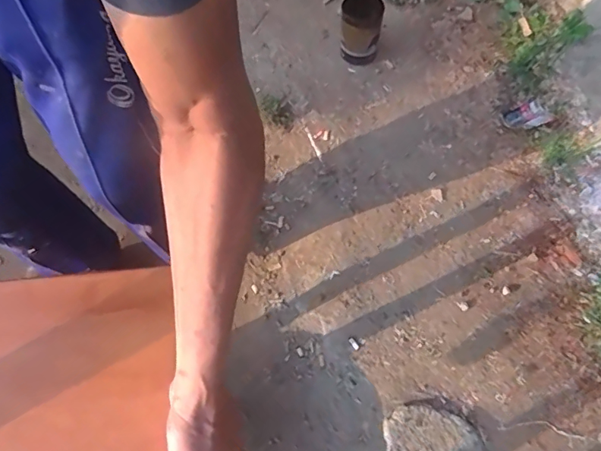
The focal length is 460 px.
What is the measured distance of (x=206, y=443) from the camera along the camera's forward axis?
1.256ft

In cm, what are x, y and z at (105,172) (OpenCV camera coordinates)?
(-24.6, -6.7, 58.9)

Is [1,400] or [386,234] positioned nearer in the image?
[1,400]

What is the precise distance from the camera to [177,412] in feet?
1.267

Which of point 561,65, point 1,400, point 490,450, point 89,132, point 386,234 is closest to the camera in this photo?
point 1,400

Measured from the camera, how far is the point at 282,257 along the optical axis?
104.1 centimetres

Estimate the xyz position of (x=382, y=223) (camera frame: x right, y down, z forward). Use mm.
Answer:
(183, -4, 1039)

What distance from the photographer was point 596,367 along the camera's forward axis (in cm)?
90.3

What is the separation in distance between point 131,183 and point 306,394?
53.3 cm

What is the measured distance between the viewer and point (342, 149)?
43.79 inches

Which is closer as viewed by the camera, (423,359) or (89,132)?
(89,132)

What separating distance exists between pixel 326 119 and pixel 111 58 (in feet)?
2.240

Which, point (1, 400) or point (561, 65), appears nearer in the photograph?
point (1, 400)

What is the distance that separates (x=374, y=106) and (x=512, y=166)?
360 mm

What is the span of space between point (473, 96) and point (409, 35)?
254 millimetres

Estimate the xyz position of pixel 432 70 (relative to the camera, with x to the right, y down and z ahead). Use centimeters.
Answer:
(34.3, -40.2, 119.9)

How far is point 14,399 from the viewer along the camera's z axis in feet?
1.455

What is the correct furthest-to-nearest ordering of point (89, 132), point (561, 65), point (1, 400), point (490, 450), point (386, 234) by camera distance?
1. point (561, 65)
2. point (386, 234)
3. point (490, 450)
4. point (89, 132)
5. point (1, 400)

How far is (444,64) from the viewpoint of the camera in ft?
3.936

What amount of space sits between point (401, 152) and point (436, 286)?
33.1cm

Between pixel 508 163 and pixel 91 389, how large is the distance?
39.02 inches

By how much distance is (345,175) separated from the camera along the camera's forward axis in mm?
1095

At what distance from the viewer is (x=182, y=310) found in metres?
0.385
